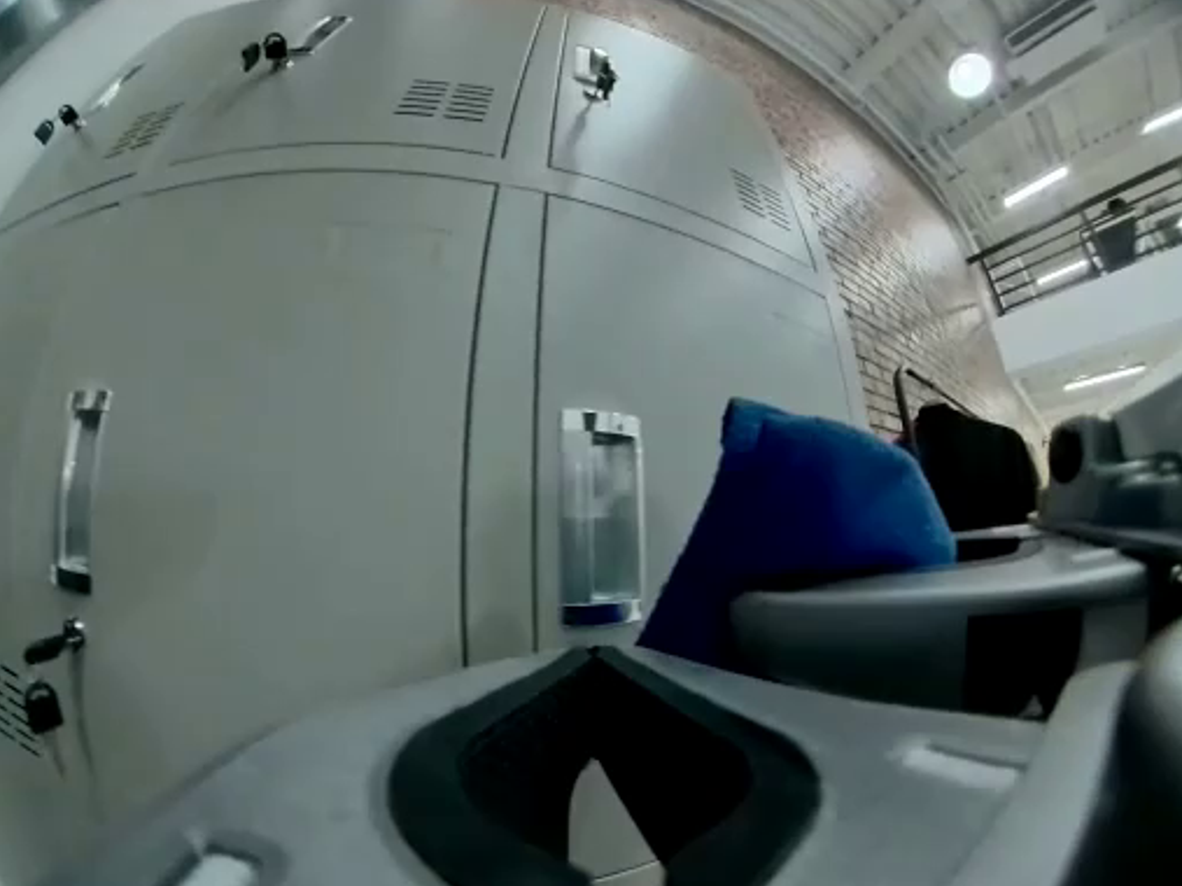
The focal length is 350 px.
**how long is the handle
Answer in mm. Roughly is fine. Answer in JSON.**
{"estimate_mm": 106}

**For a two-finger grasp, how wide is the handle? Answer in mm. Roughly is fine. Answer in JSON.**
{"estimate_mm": 42}

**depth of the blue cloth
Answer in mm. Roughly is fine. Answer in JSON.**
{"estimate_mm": 84}

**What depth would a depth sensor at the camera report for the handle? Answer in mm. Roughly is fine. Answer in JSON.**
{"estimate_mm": 172}

